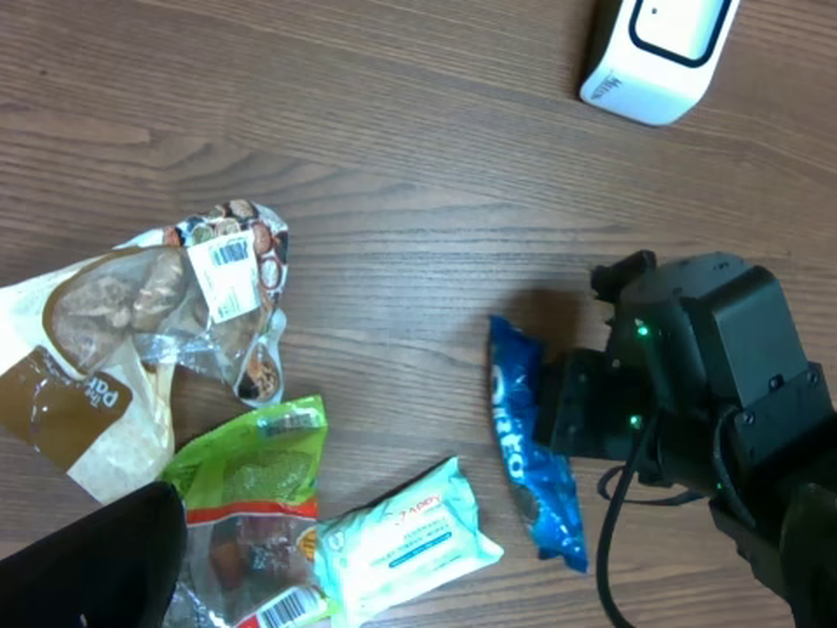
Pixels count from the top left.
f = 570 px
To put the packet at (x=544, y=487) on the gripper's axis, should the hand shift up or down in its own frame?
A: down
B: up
A

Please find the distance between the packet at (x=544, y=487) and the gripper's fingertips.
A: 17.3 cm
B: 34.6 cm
B

